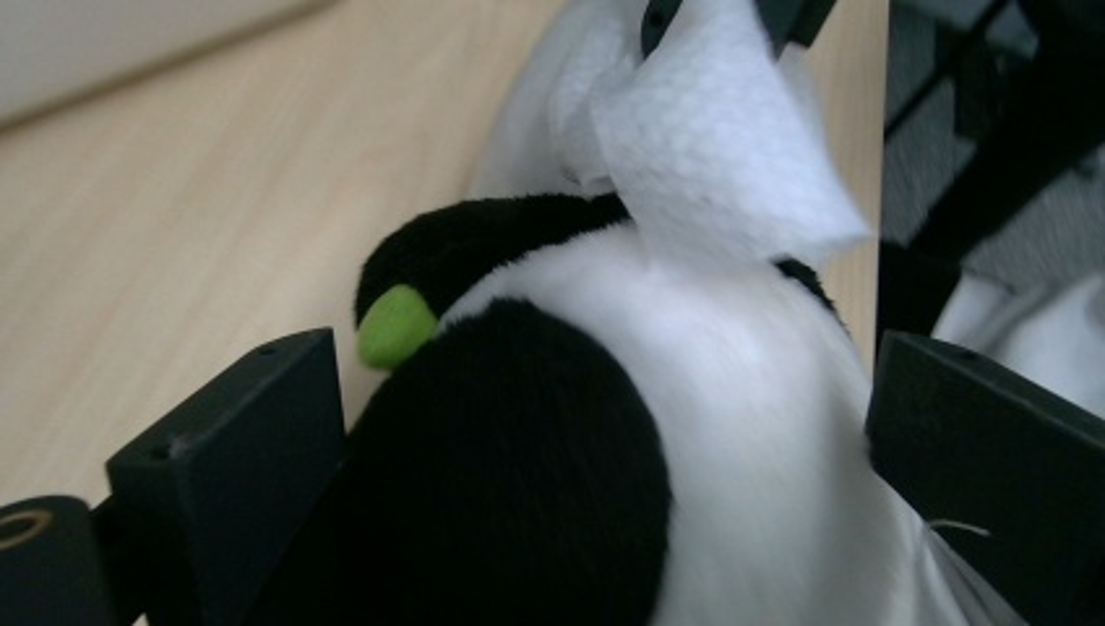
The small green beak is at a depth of 11.5 centimeters.
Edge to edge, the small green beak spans 1.8 centimeters.
